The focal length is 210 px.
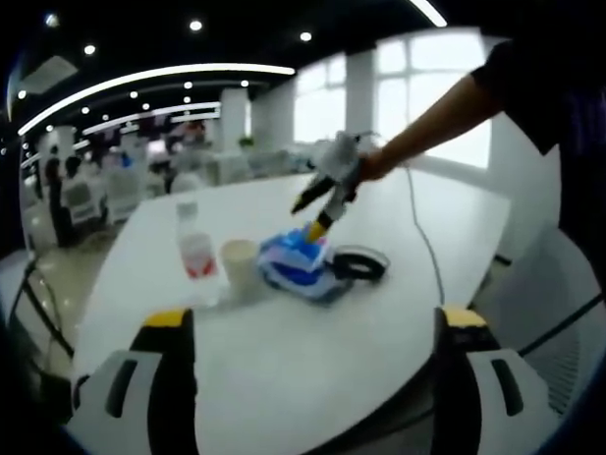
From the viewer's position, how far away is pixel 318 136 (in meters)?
3.724

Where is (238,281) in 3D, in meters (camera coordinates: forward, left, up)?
(0.321, 0.106, -0.088)

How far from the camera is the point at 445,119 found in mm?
233

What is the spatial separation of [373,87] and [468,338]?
3.273m

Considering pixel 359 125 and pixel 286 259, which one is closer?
pixel 286 259

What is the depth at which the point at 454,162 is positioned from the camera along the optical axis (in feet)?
5.956

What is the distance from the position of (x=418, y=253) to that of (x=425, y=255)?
0.75 inches

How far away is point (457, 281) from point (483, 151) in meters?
2.130

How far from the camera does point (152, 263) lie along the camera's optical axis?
1.309ft

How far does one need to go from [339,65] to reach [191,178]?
3003mm

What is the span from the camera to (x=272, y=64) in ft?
11.688

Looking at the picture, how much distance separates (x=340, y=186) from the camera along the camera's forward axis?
35.7cm

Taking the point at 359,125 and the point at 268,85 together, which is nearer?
the point at 359,125

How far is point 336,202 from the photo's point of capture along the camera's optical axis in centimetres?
37.4

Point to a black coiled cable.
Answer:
(360,263)

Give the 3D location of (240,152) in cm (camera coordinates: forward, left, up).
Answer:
(316.9, 104.0, 121.7)

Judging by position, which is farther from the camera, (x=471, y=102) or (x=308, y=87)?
(x=308, y=87)

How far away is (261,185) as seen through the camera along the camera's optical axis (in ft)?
3.594
